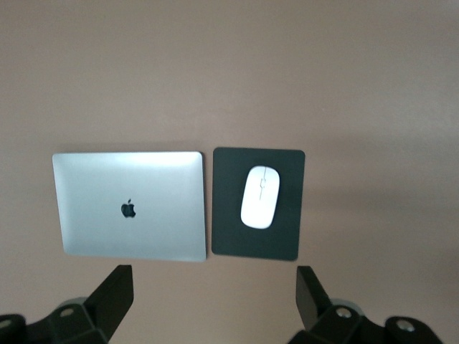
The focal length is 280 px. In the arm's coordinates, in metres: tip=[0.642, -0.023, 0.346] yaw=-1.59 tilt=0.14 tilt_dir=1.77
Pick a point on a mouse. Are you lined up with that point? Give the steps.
Mouse: at (263, 180)
Going straight down, the gripper lands at: (251, 188)
Offset right in the picture ≈ 0.022 m
Offset up in the picture ≈ 0.013 m
Picture right, in the arm's axes = (cos(yaw), sin(yaw)) = (cos(-1.59), sin(-1.59)) = (-0.019, -1.000)
Picture up, in the arm's axes = (-sin(yaw), cos(yaw)) = (1.000, -0.019)
Move = offset right × picture right + offset up × picture up = 0.022 × (-0.019, -1.000) + 0.013 × (1.000, -0.019) = (0.013, -0.022) m
Target = tip + move = (0.642, -0.023) + (0.013, -0.022) = (0.655, -0.045) m
Length of the move = √(0.013² + (-0.022)²) = 0.026 m
Lined up (within 0.02 m)? 0.026 ≥ 0.02, so no
